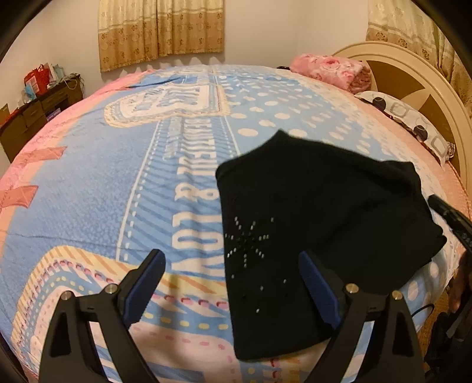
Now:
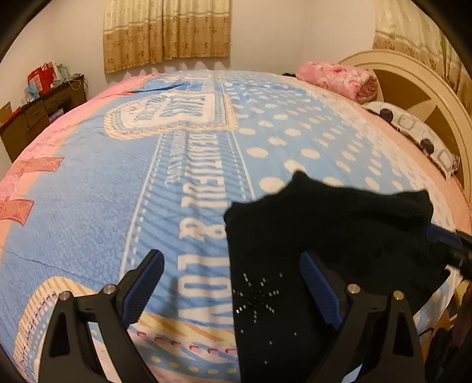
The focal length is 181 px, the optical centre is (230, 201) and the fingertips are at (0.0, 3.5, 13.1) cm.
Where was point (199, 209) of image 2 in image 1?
[193, 176]
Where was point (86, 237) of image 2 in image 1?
[89, 208]
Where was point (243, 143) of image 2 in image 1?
[235, 125]
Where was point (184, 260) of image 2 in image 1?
[178, 218]
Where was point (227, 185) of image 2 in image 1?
[218, 158]
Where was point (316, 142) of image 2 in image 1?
[304, 123]
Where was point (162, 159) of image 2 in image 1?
[159, 140]
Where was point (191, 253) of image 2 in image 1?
[185, 211]
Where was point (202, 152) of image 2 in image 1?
[197, 133]
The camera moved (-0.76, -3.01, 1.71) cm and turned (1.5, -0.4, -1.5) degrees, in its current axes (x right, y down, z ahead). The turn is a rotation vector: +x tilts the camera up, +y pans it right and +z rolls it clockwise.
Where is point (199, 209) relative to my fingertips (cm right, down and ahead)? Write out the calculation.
Same point in image 1: (193, 176)
Lens distortion: small
Without the rotation = (193, 176) rotated by (-1.5, 0.4, 1.5) degrees = (195, 180)
Parallax in y = 180 − 209 = -29 px
Pixels from centre = 180 − 201 = -21 px
Depth = (focal length × move down − pixels from centre × move ahead) / parallax = (181 × (-3.01) − (-21) × 1.71) / (-29) = (-544.81 − (-35.91)) / (-29) = -508.9 / (-29) = 17.5 cm
Right of the camera = (x − centre x) × depth / focal length = (199 − 230) × 17.5 / 181 = -3.0 cm
Down from the camera = (y − centre y) × depth / focal length = (209 − 201) × 17.5 / 181 = 0.8 cm
From the fingertips = (right, down, depth) − fingertips = (-3.0, 0.8, 17.5) − (0.0, 3.5, 13.1) = (-3.0, -2.7, 4.4) cm
Between the fingers? no
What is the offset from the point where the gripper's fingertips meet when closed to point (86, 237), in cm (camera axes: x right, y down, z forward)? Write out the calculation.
Same point in image 1: (89, 208)
Lens distortion: too large to triangulate
Estimated depth ≈ 13.9 cm
Right of the camera ≈ -14.8 cm
Down from the camera ≈ 3.7 cm
From the fingertips = (right, down, depth) − fingertips = (-14.8, 3.7, 13.9) − (0.0, 3.5, 13.1) = (-14.8, 0.2, 0.8) cm
Between the fingers? no
